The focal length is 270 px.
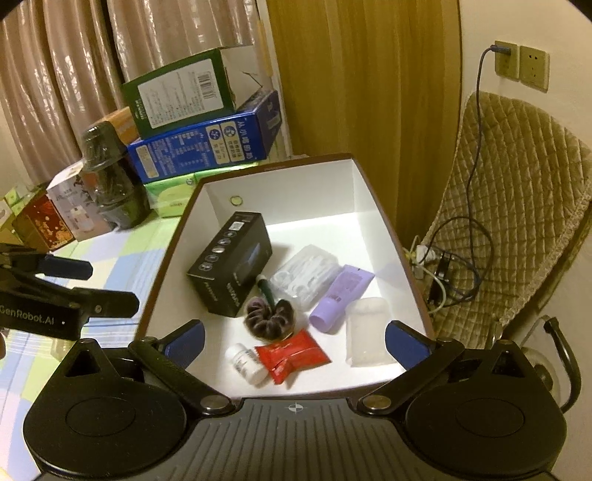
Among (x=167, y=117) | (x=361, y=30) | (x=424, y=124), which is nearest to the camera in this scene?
(x=167, y=117)

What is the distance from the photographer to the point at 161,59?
1.020m

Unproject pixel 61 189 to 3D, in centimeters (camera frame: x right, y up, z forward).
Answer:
(-55.6, 16.3, 47.4)

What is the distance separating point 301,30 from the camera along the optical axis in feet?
1.525

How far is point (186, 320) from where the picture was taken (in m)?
0.306

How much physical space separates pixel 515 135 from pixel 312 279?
512 mm

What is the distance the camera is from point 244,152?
455mm

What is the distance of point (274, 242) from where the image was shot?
1.470ft

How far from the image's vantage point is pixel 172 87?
372 millimetres

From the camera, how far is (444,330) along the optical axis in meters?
0.622

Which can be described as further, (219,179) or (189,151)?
(189,151)

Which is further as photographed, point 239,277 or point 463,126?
point 463,126

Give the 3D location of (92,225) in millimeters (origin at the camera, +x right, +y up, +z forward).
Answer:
(-509, 80, 560)

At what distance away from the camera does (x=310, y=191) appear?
437 millimetres

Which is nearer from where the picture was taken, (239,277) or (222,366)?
(222,366)

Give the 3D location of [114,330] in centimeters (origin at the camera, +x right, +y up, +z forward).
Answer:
(-28.9, -11.6, 36.8)

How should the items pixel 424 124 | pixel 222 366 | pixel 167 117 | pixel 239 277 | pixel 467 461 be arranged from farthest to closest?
pixel 424 124, pixel 167 117, pixel 239 277, pixel 222 366, pixel 467 461

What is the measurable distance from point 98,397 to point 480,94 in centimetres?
75.9

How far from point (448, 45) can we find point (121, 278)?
944 mm

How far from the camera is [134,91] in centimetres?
37.1

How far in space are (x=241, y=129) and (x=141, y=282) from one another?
1.035ft

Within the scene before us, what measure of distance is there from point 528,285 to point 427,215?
1.641 feet

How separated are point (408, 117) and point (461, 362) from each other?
0.734 meters
